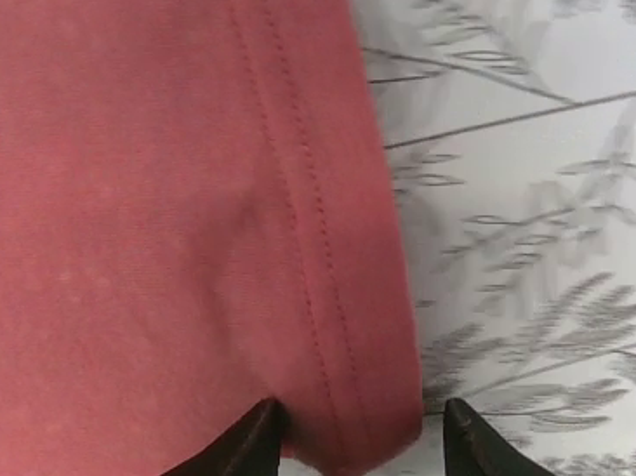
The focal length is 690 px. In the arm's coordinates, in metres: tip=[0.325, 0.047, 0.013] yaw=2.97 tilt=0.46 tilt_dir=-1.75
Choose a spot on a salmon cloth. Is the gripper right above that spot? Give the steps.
Salmon cloth: at (106, 219)
Where the gripper would land: (360, 412)
Error right in the image ≈ -0.049 m
Error up in the image ≈ 0.043 m
Image right, in the arm's axes = (cos(yaw), sin(yaw)) = (cos(2.97), sin(2.97)) = (-0.985, 0.171)
Image up, in the arm's axes = (-sin(yaw), cos(yaw)) = (-0.171, -0.985)
Move = error right × image right + error up × image up = -0.049 × (-0.985, 0.171) + 0.043 × (-0.171, -0.985) = (0.041, -0.051) m
New position = tip + move = (0.325, 0.047) + (0.041, -0.051) = (0.366, -0.004) m
Length of the move = √(0.041² + (-0.051)²) = 0.065 m
Lined up (within 0.02 m)? 0.065 ≥ 0.02, so no
